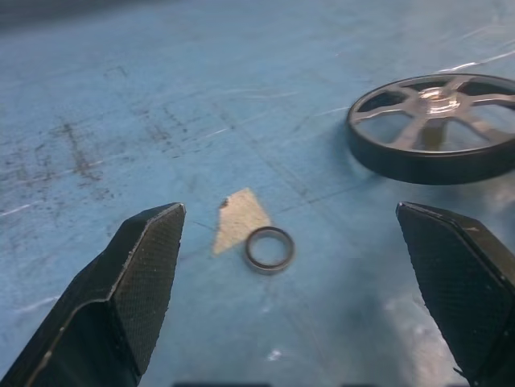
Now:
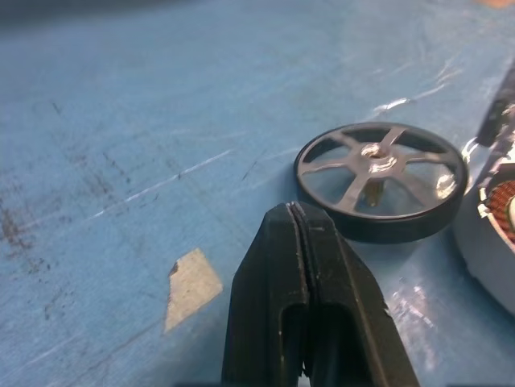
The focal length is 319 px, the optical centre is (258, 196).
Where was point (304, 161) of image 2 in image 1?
[358, 111]
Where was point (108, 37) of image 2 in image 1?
[171, 15]
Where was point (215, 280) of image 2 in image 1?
[262, 216]
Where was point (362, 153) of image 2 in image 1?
[420, 98]
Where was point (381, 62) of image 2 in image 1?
[446, 29]
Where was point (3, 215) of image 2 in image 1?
[77, 154]
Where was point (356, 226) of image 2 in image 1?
[411, 165]
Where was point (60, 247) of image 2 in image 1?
[123, 182]
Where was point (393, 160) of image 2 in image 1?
[457, 102]
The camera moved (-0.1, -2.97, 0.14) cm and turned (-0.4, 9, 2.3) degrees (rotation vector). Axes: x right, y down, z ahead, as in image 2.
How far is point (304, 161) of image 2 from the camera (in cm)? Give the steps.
Same point in image 1: (358, 111)
Lens distortion: small
With the camera's turn undone = (358, 111) rotated by (0.4, -9, -2.3) degrees = (302, 109)
Parallax in y = 109 - 161 = -52 px
Pixels from centre = 109 - 196 = -87 px
Depth = (focal length * move down - pixels from centre * move ahead) / parallax = (319 * (-2.97) - (-87) * 0.14) / (-52) = (-947.43 - (-12.18)) / (-52) = -935.25 / (-52) = 18.0 cm
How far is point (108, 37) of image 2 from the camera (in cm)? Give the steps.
Same point in image 1: (171, 15)
Lens distortion: small
With the camera's turn undone = (171, 15) rotated by (0.4, -9, -2.3) degrees = (106, 6)
Parallax in y = 6 - 37 = -31 px
Pixels from centre = 6 - 196 = -190 px
Depth = (focal length * move down - pixels from centre * move ahead) / parallax = (319 * (-2.97) - (-190) * 0.14) / (-31) = (-947.43 - (-26.6)) / (-31) = -920.83 / (-31) = 29.7 cm
